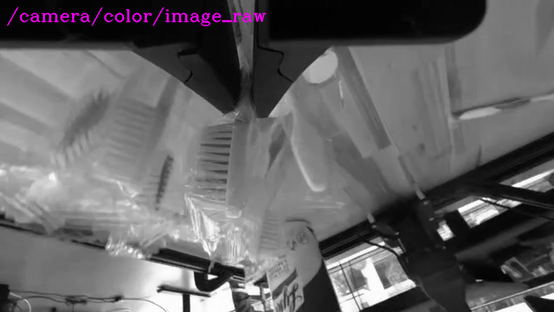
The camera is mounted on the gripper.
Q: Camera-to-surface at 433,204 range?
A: 56.7cm
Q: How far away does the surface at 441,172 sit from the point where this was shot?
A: 51.6cm
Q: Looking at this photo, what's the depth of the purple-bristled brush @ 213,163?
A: 9.9cm
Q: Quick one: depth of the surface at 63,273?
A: 220.6cm
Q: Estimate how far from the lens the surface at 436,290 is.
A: 47.8cm
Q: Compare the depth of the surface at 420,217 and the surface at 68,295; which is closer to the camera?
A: the surface at 420,217
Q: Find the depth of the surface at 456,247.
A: 81.5cm
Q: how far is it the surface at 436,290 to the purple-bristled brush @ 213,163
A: 53.8cm
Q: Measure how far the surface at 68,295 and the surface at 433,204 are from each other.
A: 312.5cm
